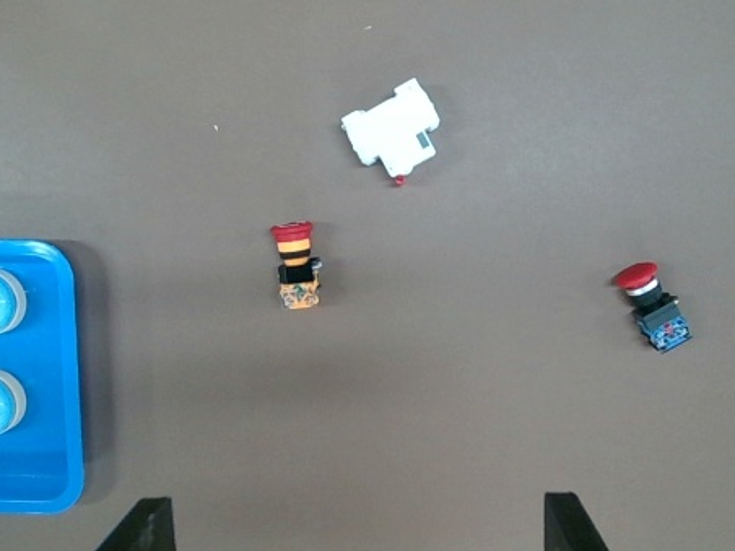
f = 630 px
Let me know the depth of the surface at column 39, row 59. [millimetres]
593 mm
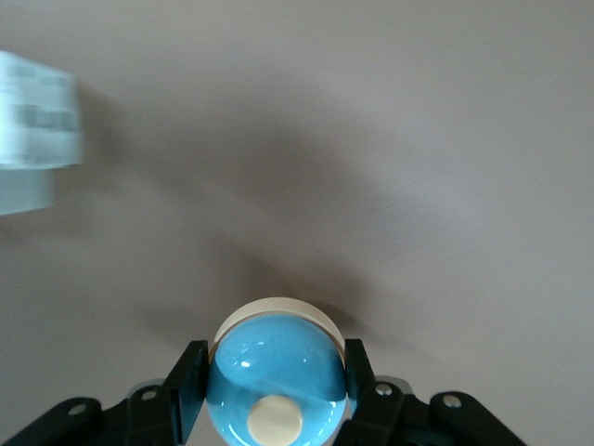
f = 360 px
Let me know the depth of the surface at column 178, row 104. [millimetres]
166 mm
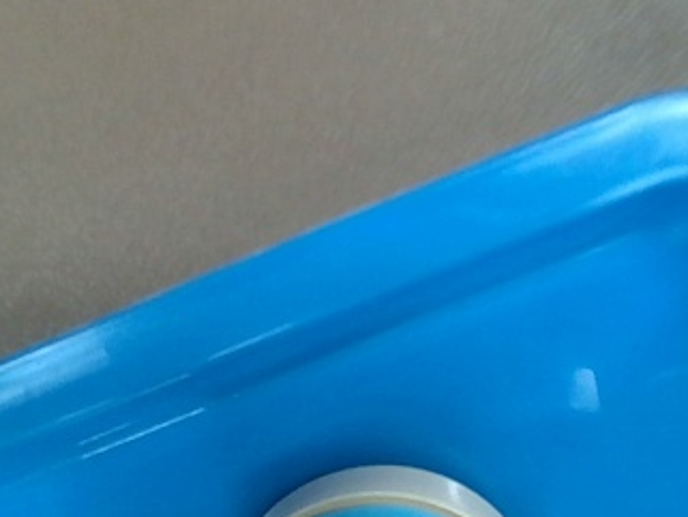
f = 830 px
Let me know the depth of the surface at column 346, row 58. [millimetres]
164 mm
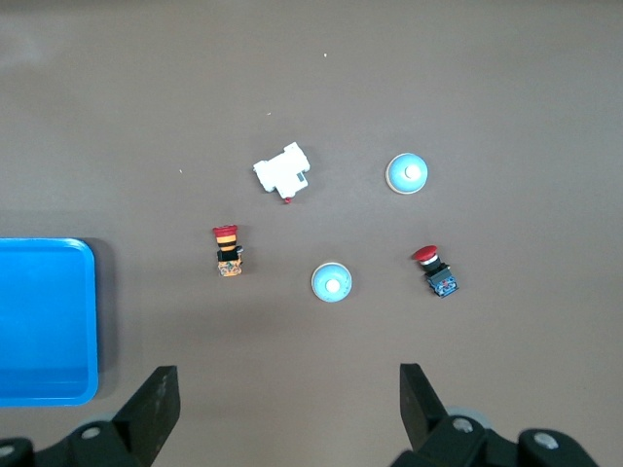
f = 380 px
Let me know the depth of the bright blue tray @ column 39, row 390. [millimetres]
596 mm
